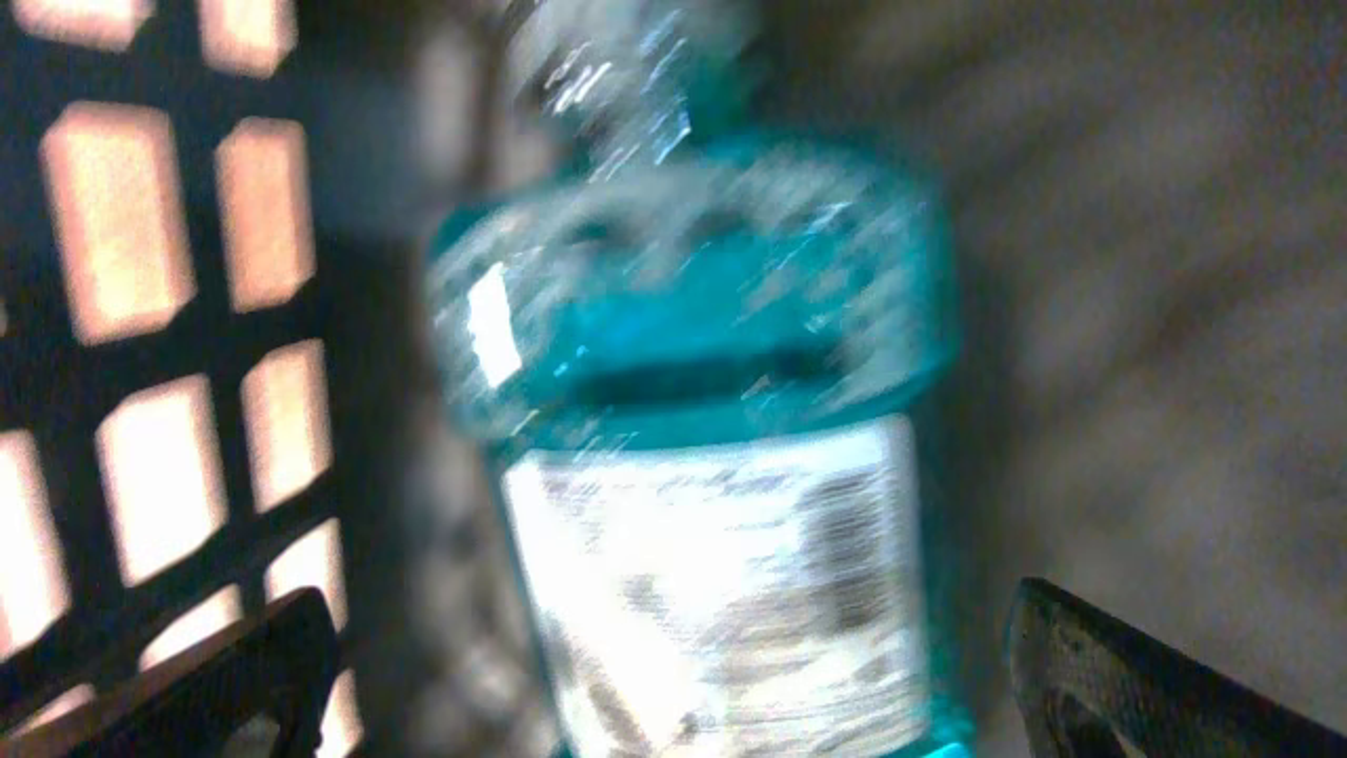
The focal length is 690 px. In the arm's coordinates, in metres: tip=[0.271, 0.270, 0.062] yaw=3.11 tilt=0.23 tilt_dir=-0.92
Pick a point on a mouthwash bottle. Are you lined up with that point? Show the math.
Mouthwash bottle: pixel (695, 476)
Going straight down, the gripper lands at: (678, 585)
Error right in the image ≈ 0.002 m
Error up in the image ≈ 0.018 m
Image right, in the arm's axes = (cos(yaw), sin(yaw)) = (cos(3.11), sin(3.11)) = (-1.000, 0.032)
Image up, in the arm's axes = (-sin(yaw), cos(yaw)) = (-0.032, -1.000)
Move = error right * image right + error up * image up = 0.002 * (-1.000, 0.032) + 0.018 * (-0.032, -1.000) = (-0.003, -0.018) m
Target = tip + move = (0.271, 0.270) + (-0.003, -0.018) = (0.268, 0.252) m
Length of the move = sqrt((-0.003)^2 + (-0.018)^2) = 0.018 m
Lined up (within 0.02 m)? 0.018 < 0.02, so yes
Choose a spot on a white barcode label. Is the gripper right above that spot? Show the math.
White barcode label: pixel (722, 559)
Going straight down, the gripper lands at: (678, 585)
Error right in the image ≈ 0.007 m
Error up in the image ≈ 0.005 m
Image right, in the arm's axes = (cos(yaw), sin(yaw)) = (cos(3.11), sin(3.11)) = (-1.000, 0.032)
Image up, in the arm's axes = (-sin(yaw), cos(yaw)) = (-0.032, -1.000)
Move = error right * image right + error up * image up = 0.007 * (-1.000, 0.032) + 0.005 * (-0.032, -1.000) = (-0.007, -0.005) m
Target = tip + move = (0.271, 0.270) + (-0.007, -0.005) = (0.264, 0.265) m
Length of the move = sqrt((-0.007)^2 + (-0.005)^2) = 0.009 m
Lined up (within 0.02 m)? 0.009 < 0.02, so yes
